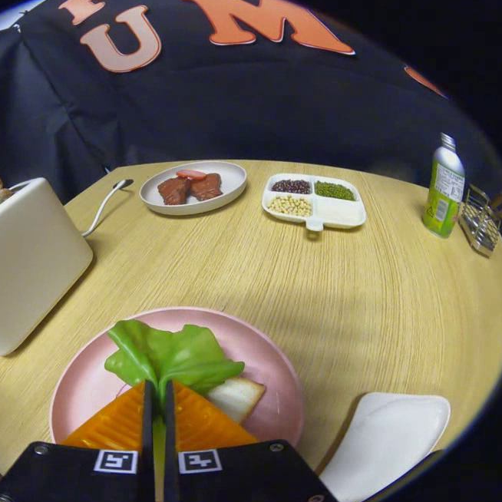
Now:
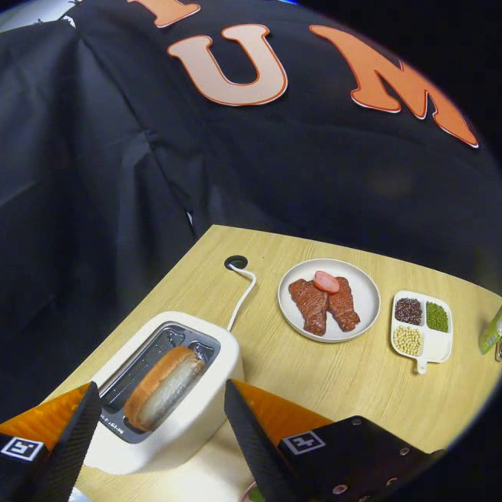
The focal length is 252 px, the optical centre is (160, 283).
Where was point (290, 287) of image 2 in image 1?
[159, 185]
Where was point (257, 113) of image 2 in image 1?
[145, 73]
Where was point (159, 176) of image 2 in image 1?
[78, 140]
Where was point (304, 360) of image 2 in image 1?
[159, 233]
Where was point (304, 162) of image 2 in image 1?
[189, 100]
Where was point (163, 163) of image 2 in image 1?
[80, 128]
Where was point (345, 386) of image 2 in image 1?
[205, 251]
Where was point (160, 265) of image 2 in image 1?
hidden
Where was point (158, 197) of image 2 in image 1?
[78, 158]
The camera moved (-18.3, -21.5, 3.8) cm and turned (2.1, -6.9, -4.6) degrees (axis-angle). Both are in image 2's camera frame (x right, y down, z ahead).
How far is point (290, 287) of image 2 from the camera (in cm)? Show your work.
Same point in image 1: (159, 185)
Lens distortion: too large to triangulate
Estimated depth ≈ 44.9 cm
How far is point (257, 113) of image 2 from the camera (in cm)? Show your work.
Same point in image 1: (145, 73)
Lens distortion: too large to triangulate
Estimated depth ≈ 48.2 cm
